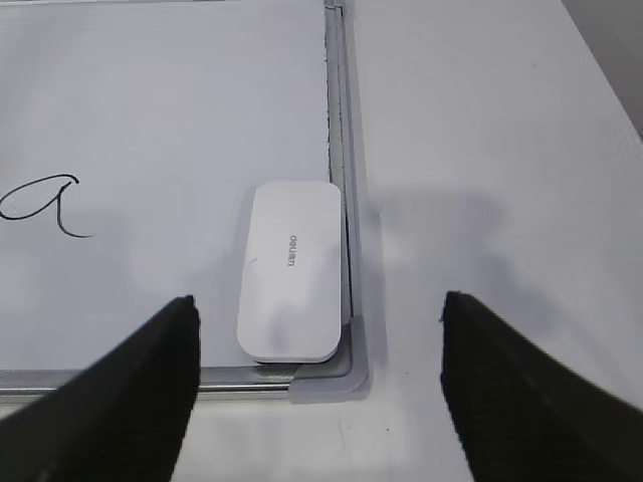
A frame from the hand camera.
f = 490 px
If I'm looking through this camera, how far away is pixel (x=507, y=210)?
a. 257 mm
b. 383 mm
b.
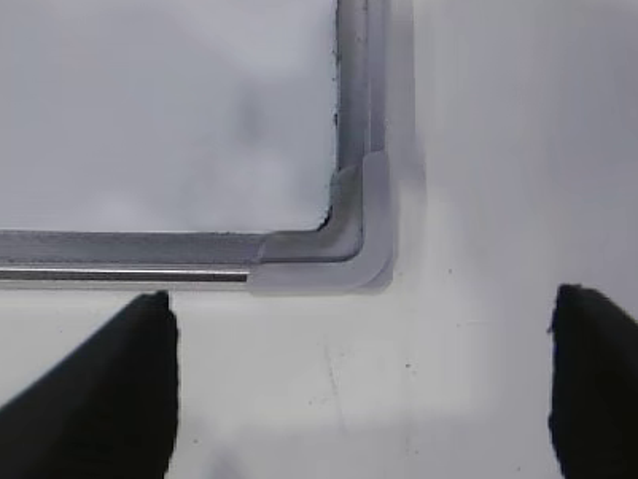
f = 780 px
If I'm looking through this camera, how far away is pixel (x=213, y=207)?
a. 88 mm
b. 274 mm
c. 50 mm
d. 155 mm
b.
